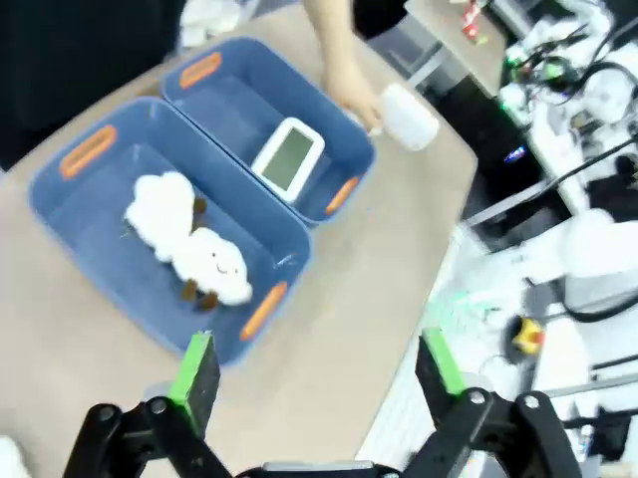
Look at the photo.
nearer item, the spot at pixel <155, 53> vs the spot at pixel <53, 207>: the spot at pixel <53, 207>
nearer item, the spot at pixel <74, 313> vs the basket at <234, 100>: the spot at pixel <74, 313>
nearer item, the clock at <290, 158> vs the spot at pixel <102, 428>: the spot at pixel <102, 428>
